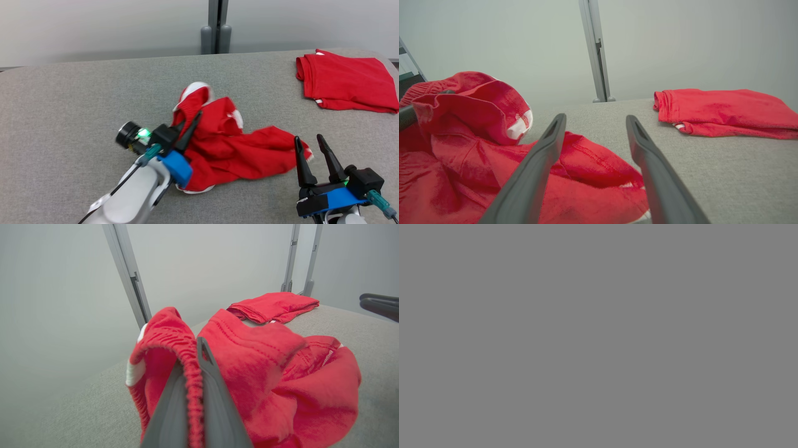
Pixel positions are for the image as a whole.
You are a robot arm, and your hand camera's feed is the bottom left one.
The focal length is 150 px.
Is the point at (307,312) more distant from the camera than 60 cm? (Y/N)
N
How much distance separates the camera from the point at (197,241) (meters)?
Its depth is about 0.625 m.
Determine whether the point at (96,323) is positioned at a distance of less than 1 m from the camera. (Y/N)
Y
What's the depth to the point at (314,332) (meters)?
Maybe 0.345 m.
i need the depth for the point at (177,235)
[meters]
I'd estimate 0.571 m.
